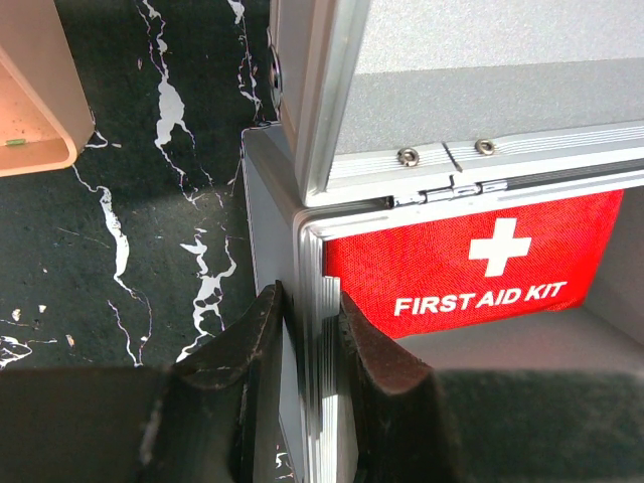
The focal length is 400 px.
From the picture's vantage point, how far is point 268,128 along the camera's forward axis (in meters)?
0.178

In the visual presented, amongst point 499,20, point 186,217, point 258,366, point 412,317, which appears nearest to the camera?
point 258,366

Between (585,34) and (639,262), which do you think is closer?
(585,34)

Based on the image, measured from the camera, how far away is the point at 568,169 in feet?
0.410

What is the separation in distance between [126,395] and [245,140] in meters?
0.159

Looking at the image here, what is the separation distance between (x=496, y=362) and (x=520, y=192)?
0.139m

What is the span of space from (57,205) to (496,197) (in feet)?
0.604

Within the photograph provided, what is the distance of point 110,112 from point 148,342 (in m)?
0.129

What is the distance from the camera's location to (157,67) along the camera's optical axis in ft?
0.552

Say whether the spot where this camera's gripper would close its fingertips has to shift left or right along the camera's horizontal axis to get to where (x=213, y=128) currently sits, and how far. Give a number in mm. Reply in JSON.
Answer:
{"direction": "left", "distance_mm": 46}

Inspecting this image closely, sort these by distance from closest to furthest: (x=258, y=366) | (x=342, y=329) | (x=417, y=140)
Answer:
(x=258, y=366) → (x=342, y=329) → (x=417, y=140)

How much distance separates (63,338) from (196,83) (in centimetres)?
15.3

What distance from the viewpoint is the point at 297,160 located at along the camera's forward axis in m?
0.104

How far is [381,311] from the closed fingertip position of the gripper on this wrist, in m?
0.082

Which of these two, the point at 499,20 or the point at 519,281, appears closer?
the point at 499,20

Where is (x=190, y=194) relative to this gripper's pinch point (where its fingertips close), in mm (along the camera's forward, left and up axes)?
(48, 60, 44)

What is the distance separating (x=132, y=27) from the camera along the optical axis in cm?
15.9

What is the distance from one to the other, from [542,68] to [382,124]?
94 mm

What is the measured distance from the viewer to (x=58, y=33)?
0.477ft

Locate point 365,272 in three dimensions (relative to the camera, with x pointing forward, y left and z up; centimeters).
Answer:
(20.1, -2.6, -1.4)

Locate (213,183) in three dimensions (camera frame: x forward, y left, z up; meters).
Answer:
(0.199, 0.051, 0.030)

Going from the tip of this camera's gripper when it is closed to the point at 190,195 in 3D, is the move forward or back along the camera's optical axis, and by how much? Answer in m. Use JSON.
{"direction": "forward", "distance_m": 0.048}

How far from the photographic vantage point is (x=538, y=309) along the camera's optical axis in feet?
0.828

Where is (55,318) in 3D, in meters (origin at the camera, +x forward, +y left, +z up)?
(0.205, 0.136, -0.039)

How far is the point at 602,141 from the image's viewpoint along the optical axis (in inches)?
5.14

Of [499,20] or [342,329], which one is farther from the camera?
[499,20]

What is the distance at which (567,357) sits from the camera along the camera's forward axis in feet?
0.746
